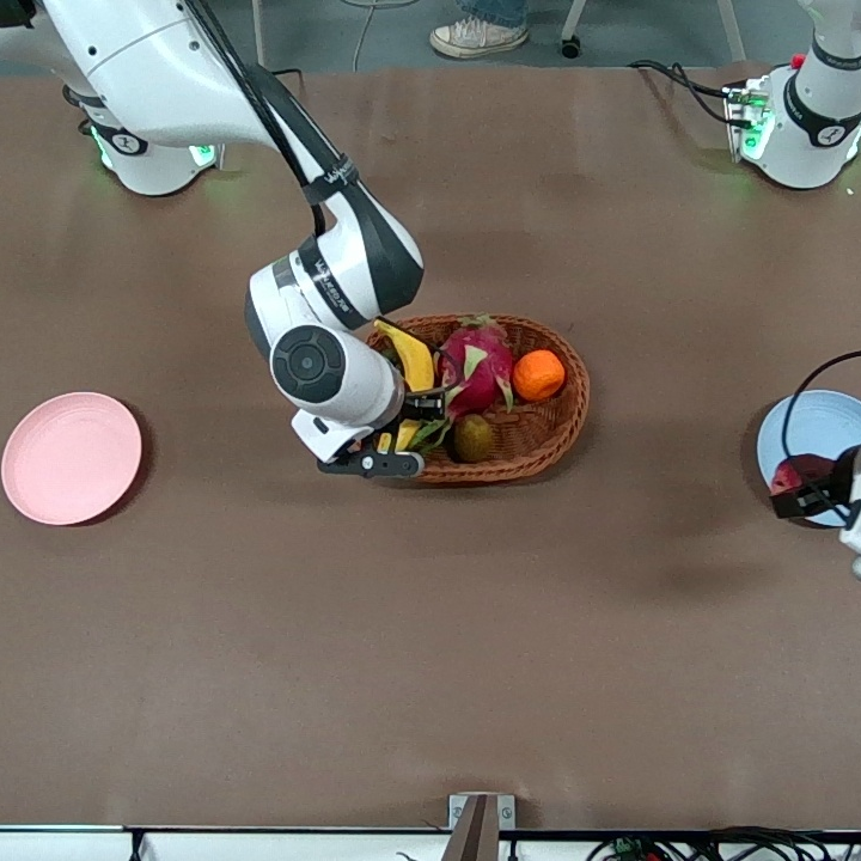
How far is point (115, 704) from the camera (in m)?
1.014
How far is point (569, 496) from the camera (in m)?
1.101
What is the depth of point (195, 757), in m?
0.995
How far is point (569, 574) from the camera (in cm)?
106.5
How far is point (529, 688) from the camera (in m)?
1.015
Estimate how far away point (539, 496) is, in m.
1.103
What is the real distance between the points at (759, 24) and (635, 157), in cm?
154.9
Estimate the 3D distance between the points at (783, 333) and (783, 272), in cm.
10.7
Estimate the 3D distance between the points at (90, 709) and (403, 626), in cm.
41.3
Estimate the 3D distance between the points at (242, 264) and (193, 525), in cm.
41.9
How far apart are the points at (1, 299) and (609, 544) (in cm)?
99.9
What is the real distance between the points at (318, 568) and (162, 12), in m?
0.691
